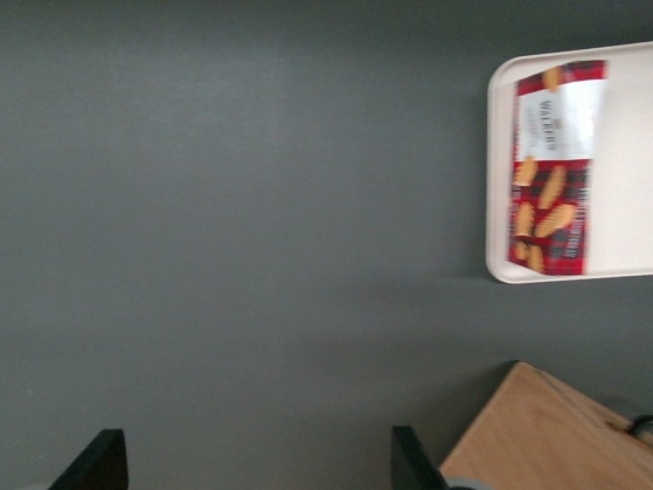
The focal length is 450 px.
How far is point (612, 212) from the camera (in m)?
0.55
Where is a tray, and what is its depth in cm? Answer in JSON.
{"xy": [629, 174], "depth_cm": 53.5}
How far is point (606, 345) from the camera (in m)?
0.59
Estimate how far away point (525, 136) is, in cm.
51.3
